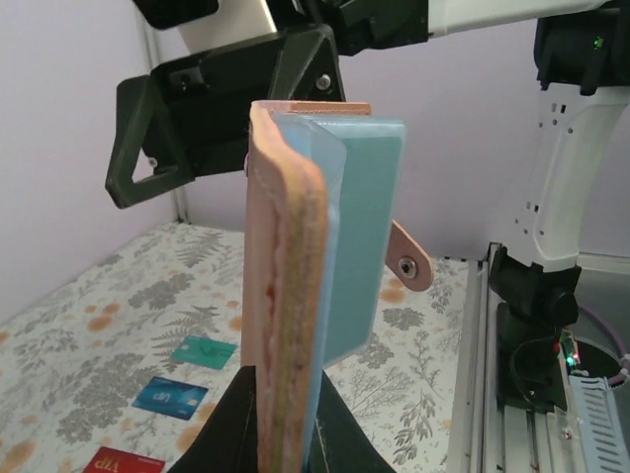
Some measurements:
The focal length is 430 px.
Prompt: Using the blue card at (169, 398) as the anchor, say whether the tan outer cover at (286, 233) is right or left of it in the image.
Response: right

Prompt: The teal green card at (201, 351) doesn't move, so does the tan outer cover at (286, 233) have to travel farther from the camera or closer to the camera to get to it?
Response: farther

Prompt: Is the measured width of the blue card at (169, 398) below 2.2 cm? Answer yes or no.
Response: no

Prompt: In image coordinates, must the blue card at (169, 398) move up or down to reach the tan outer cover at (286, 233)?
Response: up

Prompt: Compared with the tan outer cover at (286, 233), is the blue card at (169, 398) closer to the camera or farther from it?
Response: farther

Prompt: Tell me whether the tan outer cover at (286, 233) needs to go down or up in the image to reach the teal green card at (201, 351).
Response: down

